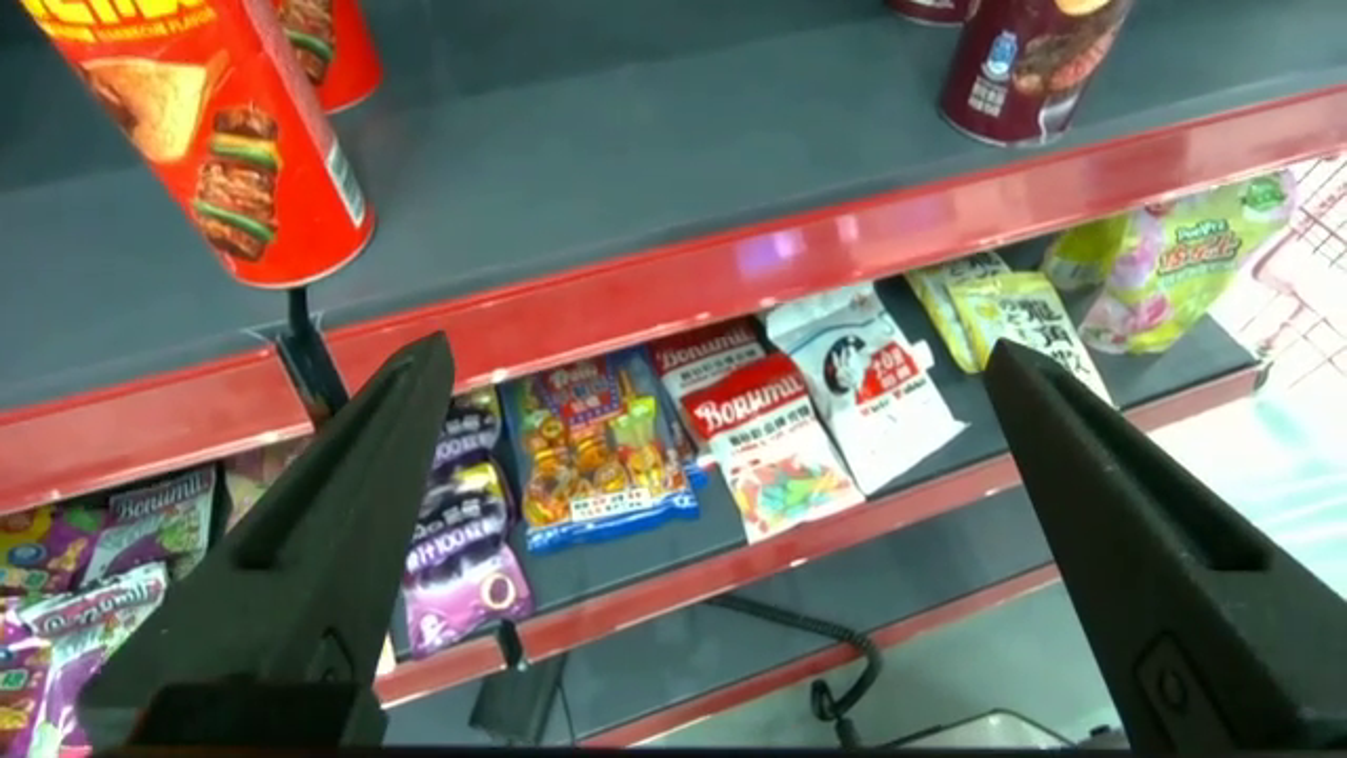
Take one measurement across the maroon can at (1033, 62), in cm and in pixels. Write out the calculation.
Actual size ≈ 6.2 cm
Edge pixels: (960, 38), (1087, 81)
Size in pixels = sqrt((1087 - 960)^2 + (81 - 38)^2) = 134 px
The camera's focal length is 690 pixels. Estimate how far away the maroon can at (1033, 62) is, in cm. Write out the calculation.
Distance from the camera = focal length * actual size / size in pixels = 690 * 6.2 / 134 = 31.9 cm
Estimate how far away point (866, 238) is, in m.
0.330
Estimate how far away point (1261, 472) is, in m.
1.271
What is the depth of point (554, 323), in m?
0.303
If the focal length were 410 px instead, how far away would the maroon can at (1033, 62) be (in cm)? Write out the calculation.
Distance from the camera = focal length * actual size / size in pixels = 410 * 6.2 / 134 = 19.0 cm
